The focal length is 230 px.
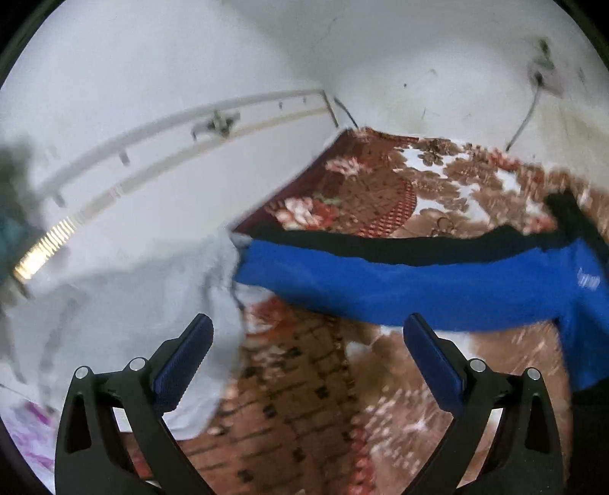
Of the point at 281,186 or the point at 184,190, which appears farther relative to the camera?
the point at 281,186

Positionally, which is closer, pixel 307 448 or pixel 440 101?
pixel 307 448

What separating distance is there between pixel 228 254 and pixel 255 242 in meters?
0.08

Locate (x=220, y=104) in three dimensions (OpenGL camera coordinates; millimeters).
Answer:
(-217, 362, -468)

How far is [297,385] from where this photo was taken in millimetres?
205

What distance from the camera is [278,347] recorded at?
0.791ft

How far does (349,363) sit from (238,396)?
0.391ft

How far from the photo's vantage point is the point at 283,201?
527 mm

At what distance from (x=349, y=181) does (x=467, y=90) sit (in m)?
0.66

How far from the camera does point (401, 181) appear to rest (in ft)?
1.90

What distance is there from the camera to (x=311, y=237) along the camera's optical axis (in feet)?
1.29

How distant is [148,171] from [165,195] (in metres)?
0.06

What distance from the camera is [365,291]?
0.28 m

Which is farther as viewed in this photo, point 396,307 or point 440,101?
point 440,101

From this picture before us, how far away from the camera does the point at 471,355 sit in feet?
0.67

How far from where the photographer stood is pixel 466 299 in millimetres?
252

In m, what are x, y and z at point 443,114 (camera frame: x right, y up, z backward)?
(0.531, 0.538, -0.693)

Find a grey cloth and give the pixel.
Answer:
[152, 289]
